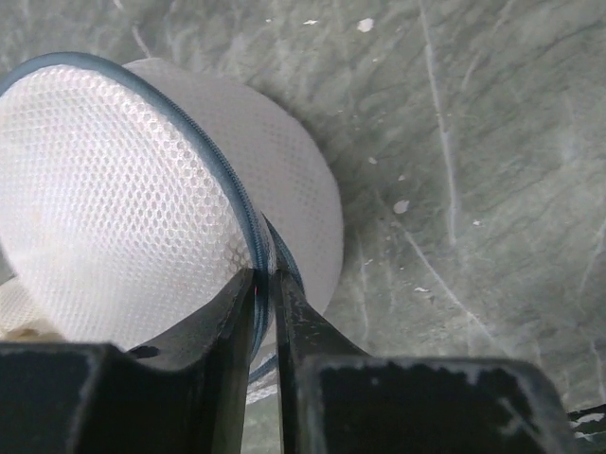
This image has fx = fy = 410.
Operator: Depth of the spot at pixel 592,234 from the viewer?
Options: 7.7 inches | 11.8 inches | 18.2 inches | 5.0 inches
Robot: 7.7 inches
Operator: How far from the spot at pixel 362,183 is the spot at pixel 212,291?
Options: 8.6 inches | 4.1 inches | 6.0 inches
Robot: 4.1 inches
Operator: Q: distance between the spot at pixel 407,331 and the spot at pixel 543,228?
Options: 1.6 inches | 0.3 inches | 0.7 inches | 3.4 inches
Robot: 3.4 inches
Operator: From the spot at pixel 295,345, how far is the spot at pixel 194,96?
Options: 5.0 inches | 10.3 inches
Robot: 5.0 inches
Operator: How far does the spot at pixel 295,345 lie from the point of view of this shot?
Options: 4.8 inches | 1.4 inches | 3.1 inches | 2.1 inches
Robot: 3.1 inches
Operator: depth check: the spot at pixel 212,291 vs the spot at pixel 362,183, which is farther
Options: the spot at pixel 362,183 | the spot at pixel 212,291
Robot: the spot at pixel 362,183
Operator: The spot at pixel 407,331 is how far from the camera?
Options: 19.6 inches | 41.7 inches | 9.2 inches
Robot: 9.2 inches
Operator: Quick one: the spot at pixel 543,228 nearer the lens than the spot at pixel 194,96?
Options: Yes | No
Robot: No
